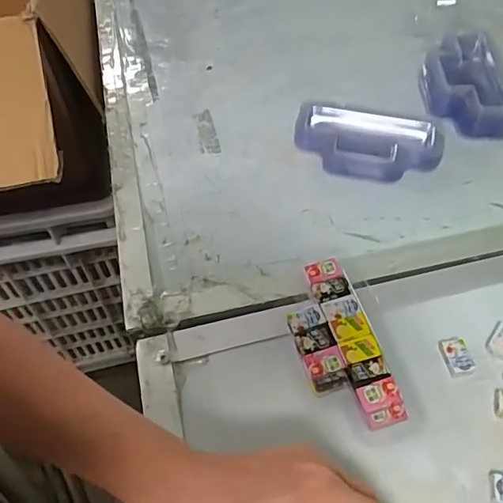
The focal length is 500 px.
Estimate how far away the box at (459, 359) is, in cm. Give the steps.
Opposite edges: (449, 338), (465, 374)
Actual size ~ 2.8 cm
Size in pixels = sqrt((465 - 449)**2 + (374 - 338)**2) = 39 px
Depth = focal length * actual size / size in pixels = 500 * 2.8 / 39 = 35.9 cm
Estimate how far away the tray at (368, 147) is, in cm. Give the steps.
Opposite edges: (294, 133), (442, 157)
Actual size ~ 14.5 cm
Size in pixels = sqrt((442 - 294)**2 + (157 - 133)**2) = 150 px
Depth = focal length * actual size / size in pixels = 500 * 14.5 / 150 = 48.3 cm
